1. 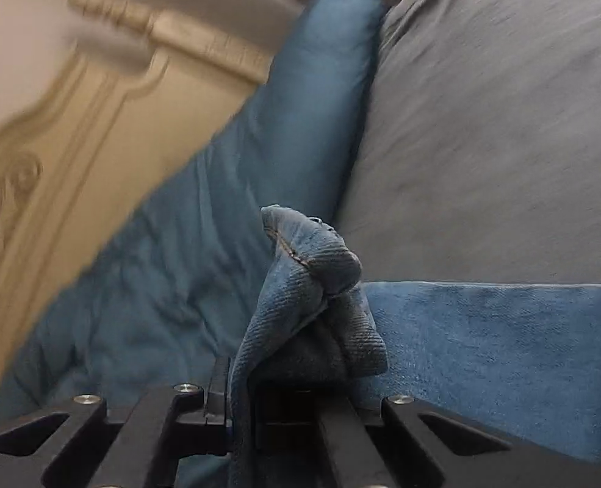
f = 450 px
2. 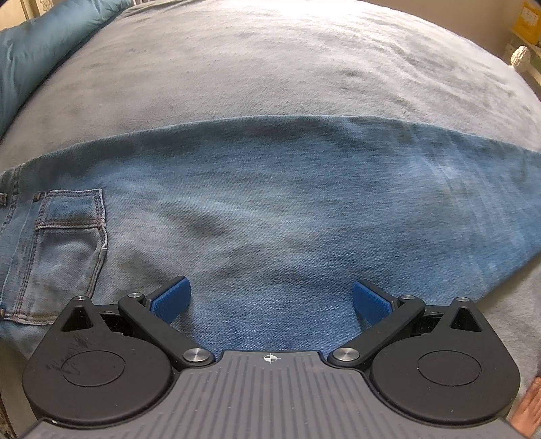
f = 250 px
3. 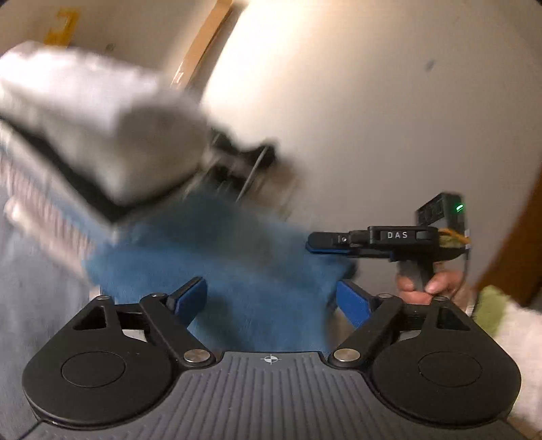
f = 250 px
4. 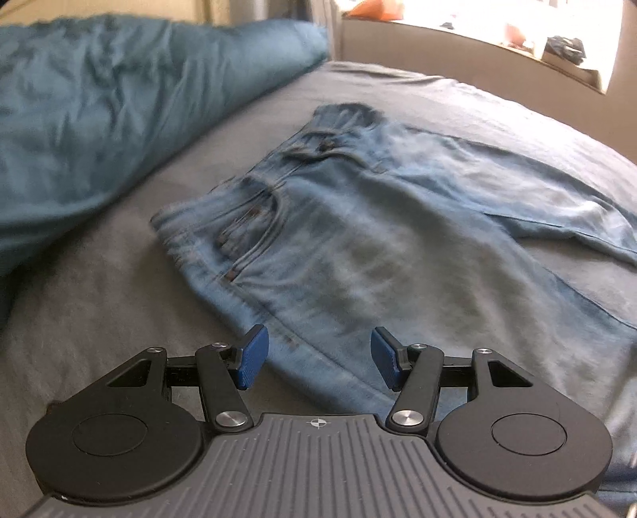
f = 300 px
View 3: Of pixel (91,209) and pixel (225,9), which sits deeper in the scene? That would be pixel (225,9).
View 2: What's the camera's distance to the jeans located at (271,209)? About 16.9 centimeters from the camera.
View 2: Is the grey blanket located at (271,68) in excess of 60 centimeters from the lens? no
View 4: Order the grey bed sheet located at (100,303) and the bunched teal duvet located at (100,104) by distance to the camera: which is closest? Should be the grey bed sheet.
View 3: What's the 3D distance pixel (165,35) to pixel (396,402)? Approximately 166.1 centimeters.
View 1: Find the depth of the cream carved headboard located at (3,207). Approximately 98.0 centimeters.
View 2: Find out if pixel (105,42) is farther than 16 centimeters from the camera yes
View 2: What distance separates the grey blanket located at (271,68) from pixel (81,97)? It's about 27.4 centimeters.
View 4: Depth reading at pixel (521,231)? 25.4 centimeters from the camera.
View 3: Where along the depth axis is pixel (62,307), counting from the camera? About 19.2 centimeters from the camera.
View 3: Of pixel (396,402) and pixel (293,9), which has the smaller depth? Pixel (396,402) is closer to the camera.
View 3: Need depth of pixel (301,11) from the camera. 100.5 centimeters.
